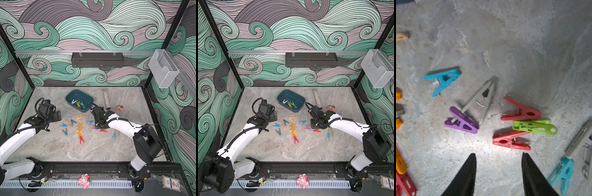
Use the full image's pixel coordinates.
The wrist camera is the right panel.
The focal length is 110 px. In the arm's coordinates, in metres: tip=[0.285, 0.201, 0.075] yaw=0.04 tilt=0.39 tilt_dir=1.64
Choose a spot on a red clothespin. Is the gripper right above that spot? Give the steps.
Red clothespin: at (510, 141)
Spot straight below the gripper: (496, 129)
Error right in the picture ~ 0.021 m
Error up in the picture ~ -0.012 m
Picture right, in the arm's axes = (cos(yaw), sin(yaw)) = (cos(0.04), sin(0.04)) = (0.999, 0.040)
Picture up, in the arm's axes = (-sin(yaw), cos(yaw)) = (-0.040, 0.999)
Move = error right * picture right + error up * picture up = 0.021 * (0.999, 0.040) + (-0.012) * (-0.040, 0.999) = (0.021, -0.011) m
Goal = tip + move = (0.285, 0.201) + (0.021, -0.011) = (0.306, 0.190) m
Length of the move = sqrt(0.021**2 + (-0.011)**2) = 0.024 m
Lined up (within 0.02 m)? 0.024 >= 0.02, so no
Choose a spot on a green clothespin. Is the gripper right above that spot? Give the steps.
Green clothespin: at (534, 127)
Spot straight below the gripper: (496, 129)
Error right in the picture ~ 0.050 m
Error up in the picture ~ 0.010 m
Picture right, in the arm's axes = (cos(yaw), sin(yaw)) = (cos(0.04), sin(0.04)) = (0.999, 0.040)
Picture up, in the arm's axes = (-sin(yaw), cos(yaw)) = (-0.040, 0.999)
Move = error right * picture right + error up * picture up = 0.050 * (0.999, 0.040) + 0.010 * (-0.040, 0.999) = (0.050, 0.012) m
Goal = tip + move = (0.285, 0.201) + (0.050, 0.012) = (0.335, 0.213) m
Length of the move = sqrt(0.050**2 + 0.012**2) = 0.051 m
Lined up (within 0.02 m)? 0.051 >= 0.02, so no
